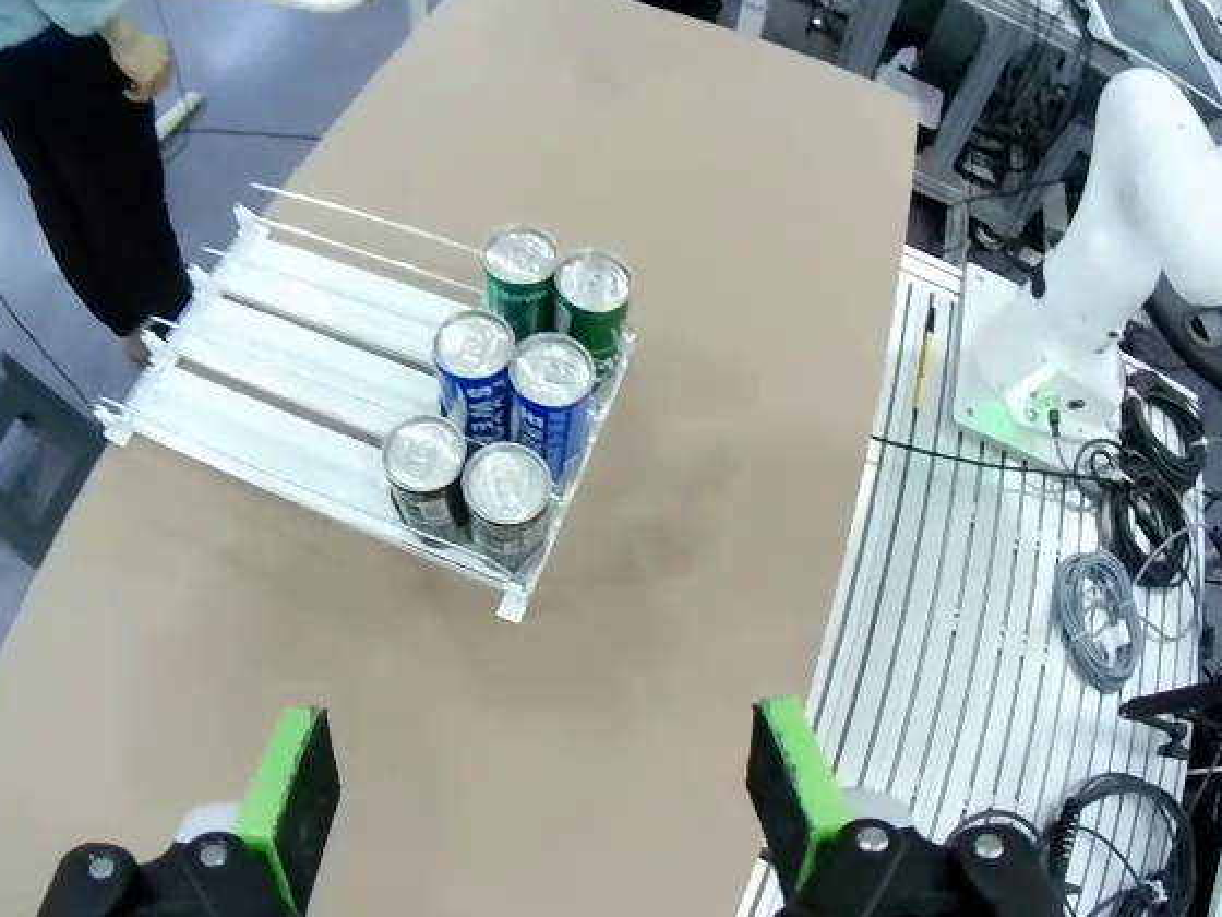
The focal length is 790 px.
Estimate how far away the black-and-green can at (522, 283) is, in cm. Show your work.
Actual size ≈ 4.3 cm
Endpoints: (487, 283), (553, 283)
Size in pixels = 553 − 487 = 66 px
Distance from the camera = focal length × actual size ÷ size in pixels = 790 × 4.3 ÷ 66 = 51.5 cm
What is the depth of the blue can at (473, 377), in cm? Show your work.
Actual size ≈ 4.2 cm
Endpoints: (439, 377), (507, 377)
Size in pixels = 507 − 439 = 68 px
Distance from the camera = focal length × actual size ÷ size in pixels = 790 × 4.2 ÷ 68 = 48.8 cm
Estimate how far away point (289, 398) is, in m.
0.615
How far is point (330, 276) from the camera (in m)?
0.664
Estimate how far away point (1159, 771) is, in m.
0.634
